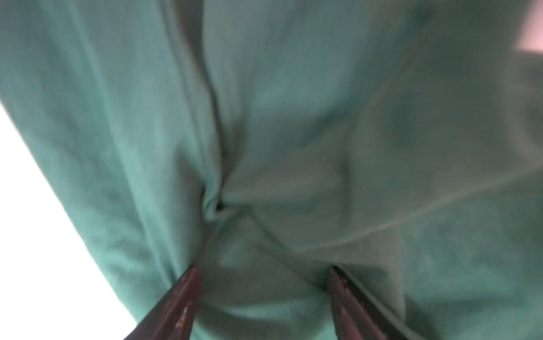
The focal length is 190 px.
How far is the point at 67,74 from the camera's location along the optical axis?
3.62 inches

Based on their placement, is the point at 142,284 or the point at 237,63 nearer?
the point at 237,63

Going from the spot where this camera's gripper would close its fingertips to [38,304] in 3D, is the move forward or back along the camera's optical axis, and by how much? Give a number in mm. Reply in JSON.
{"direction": "forward", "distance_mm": 50}

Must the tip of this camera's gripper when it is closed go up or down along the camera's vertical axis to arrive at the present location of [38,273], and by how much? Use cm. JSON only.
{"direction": "down", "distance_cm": 2.1}

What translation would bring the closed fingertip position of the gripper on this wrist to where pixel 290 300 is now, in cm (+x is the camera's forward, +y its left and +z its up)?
(-0.1, -1.6, -1.0)

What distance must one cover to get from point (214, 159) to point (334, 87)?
0.203 feet

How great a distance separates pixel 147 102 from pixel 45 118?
0.181 ft

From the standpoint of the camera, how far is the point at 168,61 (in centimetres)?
8.2

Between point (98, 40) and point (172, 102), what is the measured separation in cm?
4.1

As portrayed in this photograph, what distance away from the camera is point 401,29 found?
0.079 metres

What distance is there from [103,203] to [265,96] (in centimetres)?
10.0

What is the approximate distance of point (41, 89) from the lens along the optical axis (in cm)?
9.2

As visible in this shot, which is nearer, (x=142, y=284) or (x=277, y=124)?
(x=277, y=124)

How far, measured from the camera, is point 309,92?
3.32 inches

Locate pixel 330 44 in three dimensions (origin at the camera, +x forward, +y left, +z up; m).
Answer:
(0.080, -0.029, 0.049)

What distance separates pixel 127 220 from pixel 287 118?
3.87 inches

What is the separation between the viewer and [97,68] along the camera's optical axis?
0.086m

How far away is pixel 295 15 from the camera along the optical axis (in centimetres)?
7.8

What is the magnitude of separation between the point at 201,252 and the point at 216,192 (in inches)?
1.26

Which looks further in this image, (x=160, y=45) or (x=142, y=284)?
(x=142, y=284)

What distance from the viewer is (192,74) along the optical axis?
8.2cm

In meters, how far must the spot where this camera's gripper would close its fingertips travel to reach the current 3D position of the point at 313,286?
0.028

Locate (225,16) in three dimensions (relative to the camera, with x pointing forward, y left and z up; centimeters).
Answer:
(7.8, 1.4, 5.9)

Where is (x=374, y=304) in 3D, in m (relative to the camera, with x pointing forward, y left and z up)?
(0.067, -0.040, -0.045)

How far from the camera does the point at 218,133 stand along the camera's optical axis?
0.088 metres
